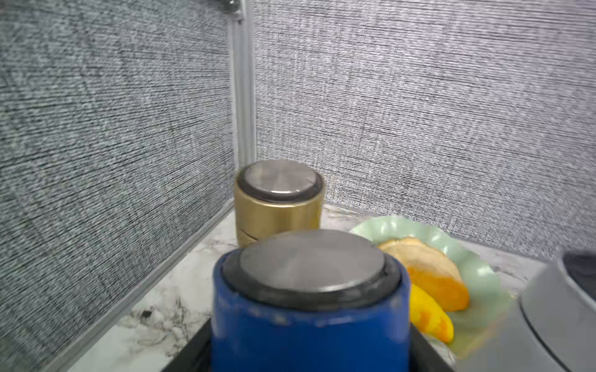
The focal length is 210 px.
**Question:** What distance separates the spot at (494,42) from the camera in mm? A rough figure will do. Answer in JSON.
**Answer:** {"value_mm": 354}

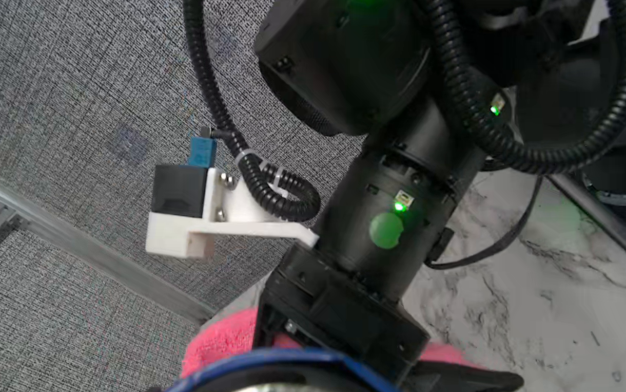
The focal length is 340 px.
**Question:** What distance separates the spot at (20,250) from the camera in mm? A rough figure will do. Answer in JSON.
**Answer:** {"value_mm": 605}

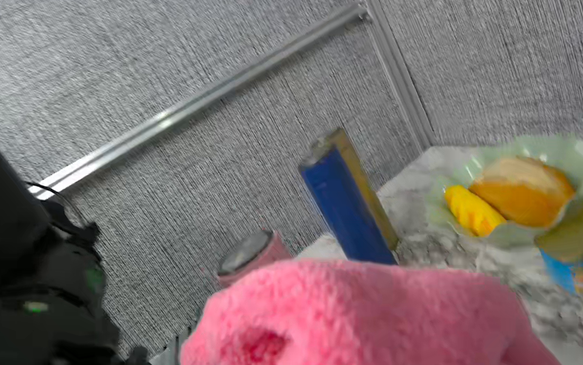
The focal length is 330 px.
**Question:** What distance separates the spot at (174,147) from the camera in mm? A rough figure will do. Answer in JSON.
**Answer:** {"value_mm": 705}

